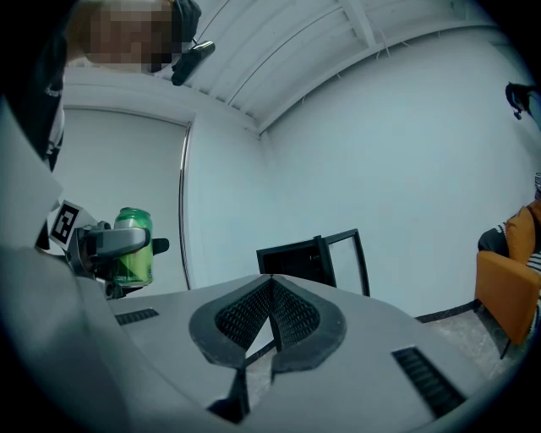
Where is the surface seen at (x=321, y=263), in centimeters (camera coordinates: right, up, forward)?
(25.0, -24.8, 59.7)

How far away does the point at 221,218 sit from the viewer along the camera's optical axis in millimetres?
1041

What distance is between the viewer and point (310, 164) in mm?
1354

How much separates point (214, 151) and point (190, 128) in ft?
1.645

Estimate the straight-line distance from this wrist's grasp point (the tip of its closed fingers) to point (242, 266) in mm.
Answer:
1043

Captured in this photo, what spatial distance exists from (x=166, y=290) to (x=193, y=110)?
6.034ft

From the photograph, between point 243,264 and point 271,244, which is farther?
point 271,244

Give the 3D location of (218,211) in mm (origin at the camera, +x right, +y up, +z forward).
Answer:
(-456, 21, 1043)

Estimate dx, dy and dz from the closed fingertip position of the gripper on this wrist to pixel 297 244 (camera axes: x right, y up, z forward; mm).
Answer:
(151, -116, 581)

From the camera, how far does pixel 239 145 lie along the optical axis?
4.876 ft

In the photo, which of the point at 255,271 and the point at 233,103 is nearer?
the point at 255,271

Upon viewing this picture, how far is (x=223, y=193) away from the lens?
1133 mm

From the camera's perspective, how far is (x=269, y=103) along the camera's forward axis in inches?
58.39

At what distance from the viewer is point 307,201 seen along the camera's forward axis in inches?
54.21

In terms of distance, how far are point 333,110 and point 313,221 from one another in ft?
4.261

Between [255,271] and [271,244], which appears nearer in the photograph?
[255,271]

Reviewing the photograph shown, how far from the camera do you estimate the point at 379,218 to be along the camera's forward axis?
0.898m

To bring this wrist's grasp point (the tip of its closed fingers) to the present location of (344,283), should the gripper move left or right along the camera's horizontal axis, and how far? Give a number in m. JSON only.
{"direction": "right", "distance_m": 0.418}

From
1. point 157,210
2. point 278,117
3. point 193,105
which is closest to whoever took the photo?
point 157,210

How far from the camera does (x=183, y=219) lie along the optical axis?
933mm

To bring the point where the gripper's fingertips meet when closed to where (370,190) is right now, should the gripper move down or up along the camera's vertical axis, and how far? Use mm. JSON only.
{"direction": "up", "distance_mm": 260}

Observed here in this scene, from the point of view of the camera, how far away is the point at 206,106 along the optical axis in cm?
116.4

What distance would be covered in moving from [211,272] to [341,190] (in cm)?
132.7

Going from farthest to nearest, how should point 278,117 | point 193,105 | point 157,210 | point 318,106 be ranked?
1. point 278,117
2. point 318,106
3. point 193,105
4. point 157,210

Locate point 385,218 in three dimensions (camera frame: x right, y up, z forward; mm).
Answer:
(949, -36, 857)

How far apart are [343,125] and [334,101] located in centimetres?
37.5

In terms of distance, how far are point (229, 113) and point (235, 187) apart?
42.47 inches
